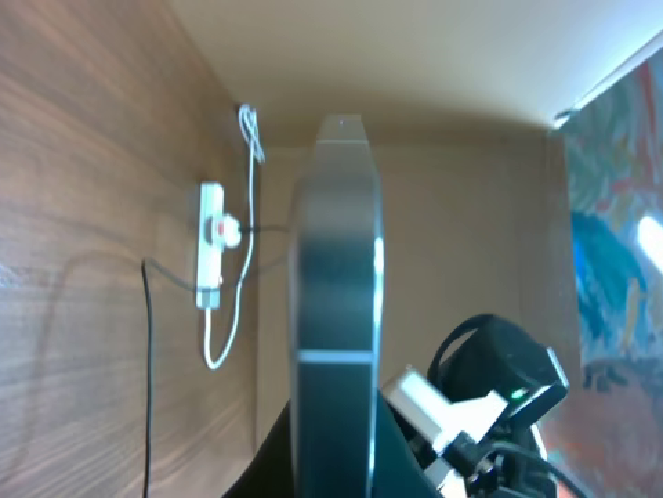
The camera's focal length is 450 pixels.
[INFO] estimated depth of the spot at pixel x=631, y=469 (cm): 235.2
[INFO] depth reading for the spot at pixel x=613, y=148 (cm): 255.9
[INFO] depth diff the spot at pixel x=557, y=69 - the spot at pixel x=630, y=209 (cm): -172.1
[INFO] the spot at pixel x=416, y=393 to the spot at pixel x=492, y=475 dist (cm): 14.2
